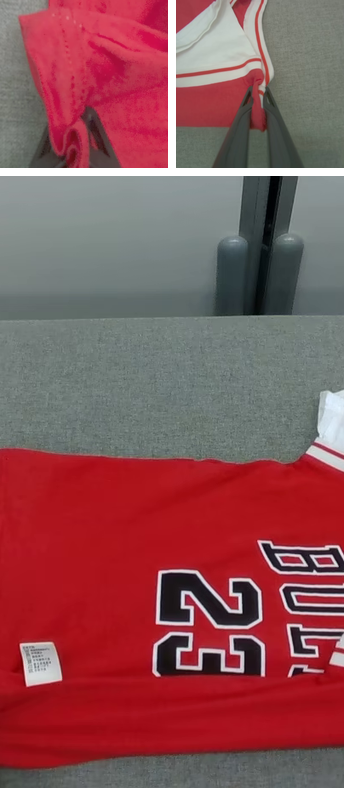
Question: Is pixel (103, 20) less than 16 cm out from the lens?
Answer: yes

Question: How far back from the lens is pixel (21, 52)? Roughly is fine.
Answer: The camera is 11 cm from pixel (21, 52).

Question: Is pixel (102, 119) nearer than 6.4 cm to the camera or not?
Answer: no

